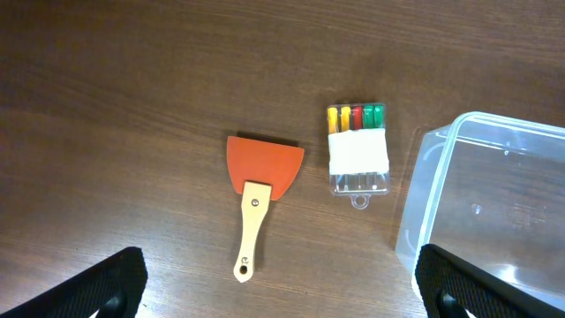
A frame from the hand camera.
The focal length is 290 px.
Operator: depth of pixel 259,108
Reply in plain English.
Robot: From the lens, pixel 259,108 is about 14.8 in away.
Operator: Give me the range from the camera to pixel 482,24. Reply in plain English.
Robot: Pixel 482,24 sits 13.9 in from the camera.
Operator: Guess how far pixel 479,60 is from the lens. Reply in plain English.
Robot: In this image, the depth of pixel 479,60 is roughly 13.9 in.
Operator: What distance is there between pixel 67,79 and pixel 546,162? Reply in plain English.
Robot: The 3D distance between pixel 67,79 and pixel 546,162 comes to 25.0 in.
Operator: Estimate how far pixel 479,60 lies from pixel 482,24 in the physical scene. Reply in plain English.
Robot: A string stretched from pixel 482,24 to pixel 479,60 would measure 1.8 in.
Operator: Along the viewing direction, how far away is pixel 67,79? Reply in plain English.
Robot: Along the camera's viewing axis, pixel 67,79 is 15.6 in out.
